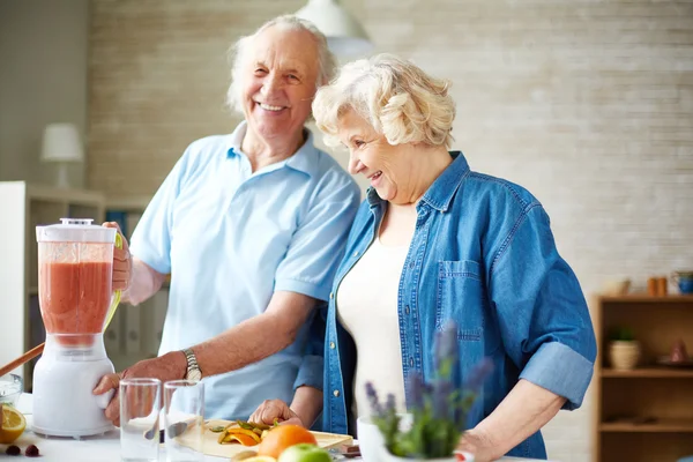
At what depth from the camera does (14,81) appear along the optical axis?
4.62m

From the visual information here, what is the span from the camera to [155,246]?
2232 millimetres

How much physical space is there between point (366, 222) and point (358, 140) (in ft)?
0.70

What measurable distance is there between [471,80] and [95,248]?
12.8ft

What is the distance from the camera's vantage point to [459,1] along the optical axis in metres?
5.20

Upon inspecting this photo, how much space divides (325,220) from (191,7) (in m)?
3.62

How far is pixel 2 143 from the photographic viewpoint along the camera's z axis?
15.0ft

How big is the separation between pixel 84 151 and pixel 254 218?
3.53 m

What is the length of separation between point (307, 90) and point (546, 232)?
2.57 feet

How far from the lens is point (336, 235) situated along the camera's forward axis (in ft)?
6.73

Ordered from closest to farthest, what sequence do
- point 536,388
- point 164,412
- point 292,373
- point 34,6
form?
1. point 164,412
2. point 536,388
3. point 292,373
4. point 34,6

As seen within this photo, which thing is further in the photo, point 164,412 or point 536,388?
point 536,388

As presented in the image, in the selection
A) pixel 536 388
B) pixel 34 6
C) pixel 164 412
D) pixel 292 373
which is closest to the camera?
pixel 164 412

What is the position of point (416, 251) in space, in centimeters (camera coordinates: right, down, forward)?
(14, 4, 172)

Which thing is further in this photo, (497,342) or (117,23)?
(117,23)

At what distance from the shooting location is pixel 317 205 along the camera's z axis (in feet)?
6.85

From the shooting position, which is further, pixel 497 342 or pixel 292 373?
pixel 292 373

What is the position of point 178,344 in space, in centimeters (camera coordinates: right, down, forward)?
(-42, 28, 209)

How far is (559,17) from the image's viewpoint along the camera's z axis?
5156 mm

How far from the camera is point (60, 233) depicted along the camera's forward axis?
5.26 ft

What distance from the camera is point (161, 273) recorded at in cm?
231

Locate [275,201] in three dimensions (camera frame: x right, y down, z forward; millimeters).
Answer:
(-177, -73, 2092)

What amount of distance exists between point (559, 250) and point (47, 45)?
10.8ft
